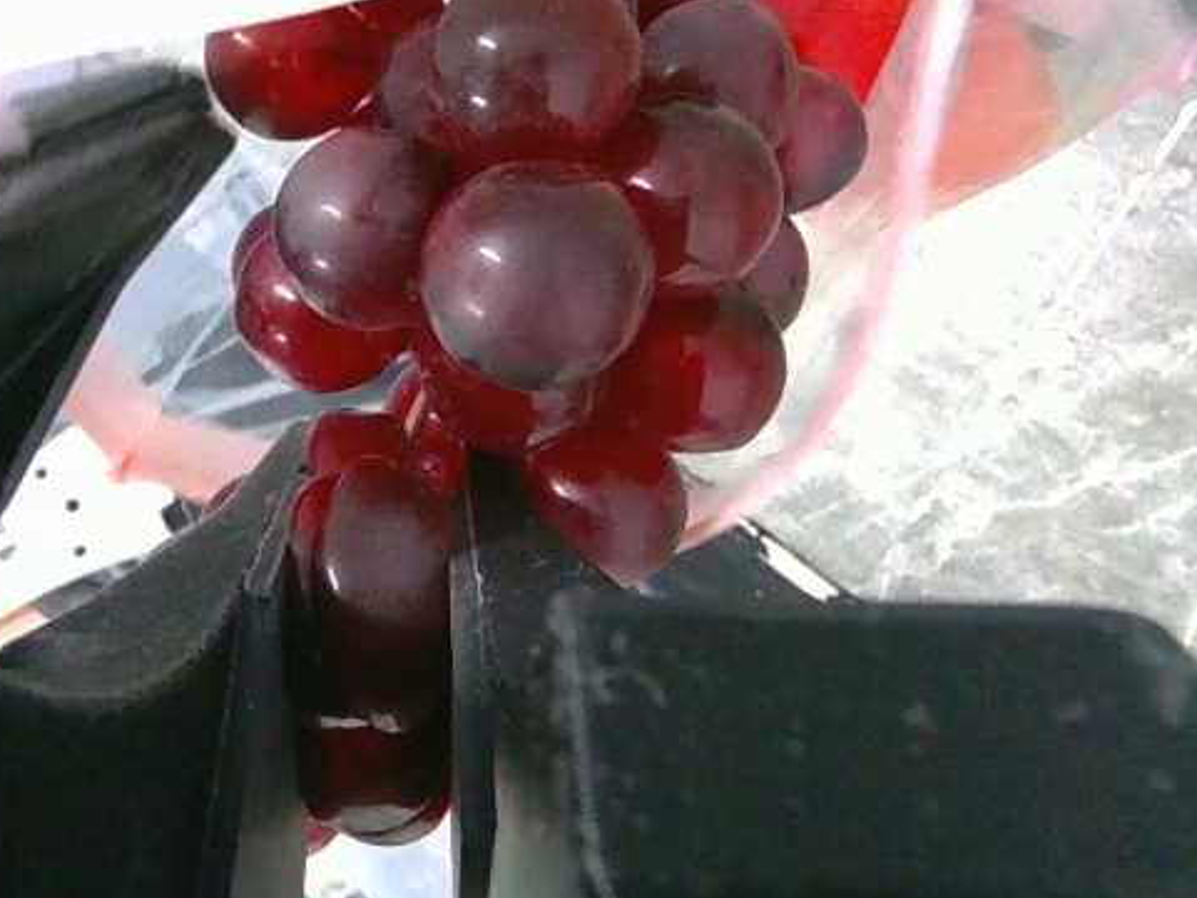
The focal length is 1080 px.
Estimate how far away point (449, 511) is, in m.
0.108
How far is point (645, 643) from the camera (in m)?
0.033
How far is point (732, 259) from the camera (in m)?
0.109
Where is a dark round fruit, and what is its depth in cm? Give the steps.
Location: (533, 249)
Endpoints: (421, 276), (653, 276)
Size in the image = 653 - 421 = 232 px
Real size ≈ 2.2 cm
Distance = focal length * real size / size in the image = 1080 * 2.2 / 232 = 10.2 cm
